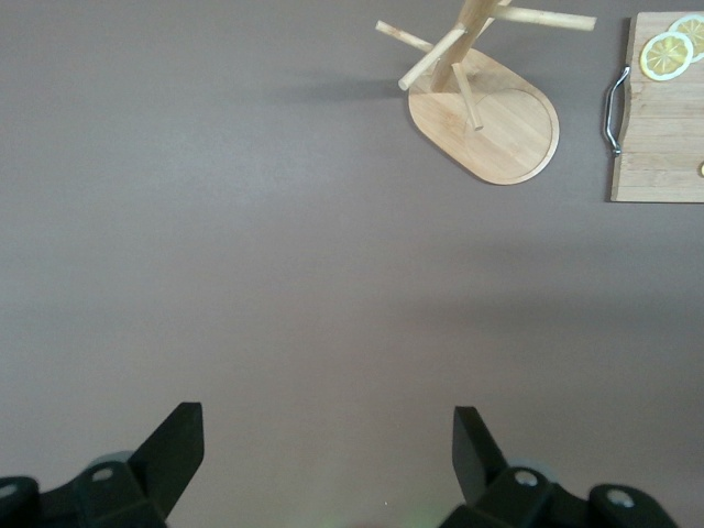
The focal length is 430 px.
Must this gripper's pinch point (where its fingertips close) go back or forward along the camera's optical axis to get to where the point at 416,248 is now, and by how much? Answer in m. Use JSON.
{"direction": "forward", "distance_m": 0.459}

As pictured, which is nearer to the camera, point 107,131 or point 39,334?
point 107,131

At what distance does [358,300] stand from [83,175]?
1.486 feet

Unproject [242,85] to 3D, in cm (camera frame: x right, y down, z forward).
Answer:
(-15.9, -25.9, 59.9)

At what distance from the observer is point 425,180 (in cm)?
60.7

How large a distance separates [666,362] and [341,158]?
0.567 m

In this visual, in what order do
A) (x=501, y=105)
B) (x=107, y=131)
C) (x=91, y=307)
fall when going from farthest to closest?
(x=91, y=307), (x=107, y=131), (x=501, y=105)

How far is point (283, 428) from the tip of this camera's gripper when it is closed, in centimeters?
56.4

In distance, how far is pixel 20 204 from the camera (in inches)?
25.42

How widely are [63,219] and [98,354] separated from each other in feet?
0.719

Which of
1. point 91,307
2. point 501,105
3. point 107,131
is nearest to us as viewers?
point 501,105

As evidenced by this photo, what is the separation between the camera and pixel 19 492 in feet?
0.316

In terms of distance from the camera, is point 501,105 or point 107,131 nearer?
point 501,105

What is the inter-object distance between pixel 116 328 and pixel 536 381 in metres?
0.659

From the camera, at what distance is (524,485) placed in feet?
0.332

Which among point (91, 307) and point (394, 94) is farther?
point (91, 307)

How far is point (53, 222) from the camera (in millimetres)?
648

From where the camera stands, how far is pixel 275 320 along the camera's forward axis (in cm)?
65.4

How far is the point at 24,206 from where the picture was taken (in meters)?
0.646

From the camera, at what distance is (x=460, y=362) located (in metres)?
0.648

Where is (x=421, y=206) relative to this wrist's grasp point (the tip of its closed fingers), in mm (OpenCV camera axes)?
(106, -152, 449)

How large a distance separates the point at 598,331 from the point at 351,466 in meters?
0.437

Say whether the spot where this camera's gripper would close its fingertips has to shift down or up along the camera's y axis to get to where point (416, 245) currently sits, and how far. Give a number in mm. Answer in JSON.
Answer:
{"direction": "up", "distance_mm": 96}

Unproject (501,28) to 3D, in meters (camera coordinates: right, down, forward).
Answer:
(0.195, -0.323, 0.567)

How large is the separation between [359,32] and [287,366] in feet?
1.628

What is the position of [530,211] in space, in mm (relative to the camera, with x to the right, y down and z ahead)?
(249, -81, 605)

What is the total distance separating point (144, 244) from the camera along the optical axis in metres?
0.646
